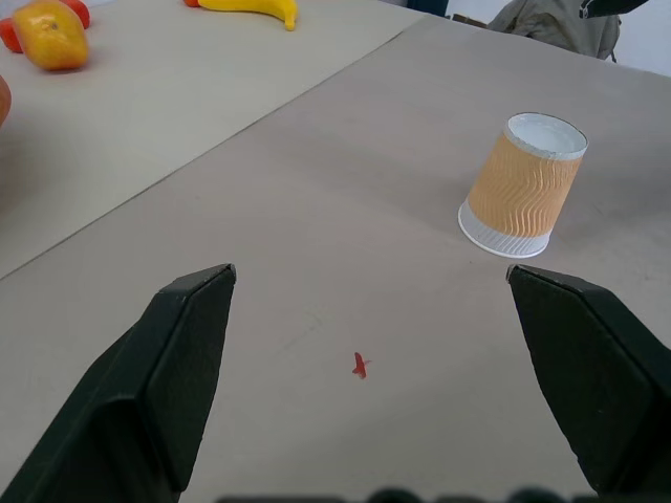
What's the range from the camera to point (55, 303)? 23.6 centimetres
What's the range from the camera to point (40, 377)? 20.5 centimetres
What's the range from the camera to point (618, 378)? 6.4 centimetres
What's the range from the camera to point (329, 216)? 30.7 centimetres
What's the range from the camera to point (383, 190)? 33.6 centimetres
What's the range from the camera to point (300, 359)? 22.2 centimetres
